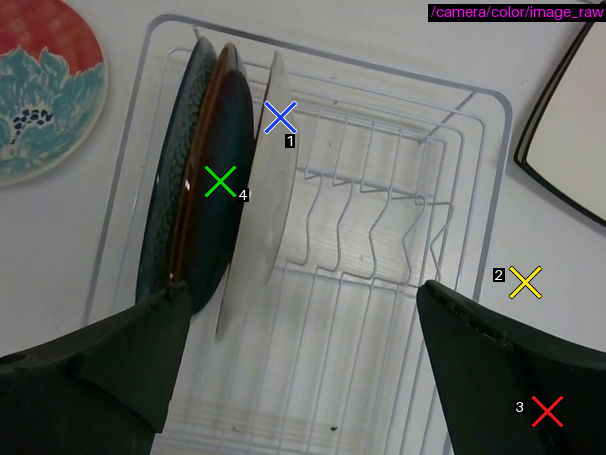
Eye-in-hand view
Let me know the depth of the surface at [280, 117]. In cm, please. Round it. ~21 centimeters
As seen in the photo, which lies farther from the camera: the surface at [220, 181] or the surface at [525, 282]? the surface at [525, 282]
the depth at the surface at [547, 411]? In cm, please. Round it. ~7 centimeters
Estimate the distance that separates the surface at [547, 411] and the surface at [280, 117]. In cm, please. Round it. ~18 centimeters
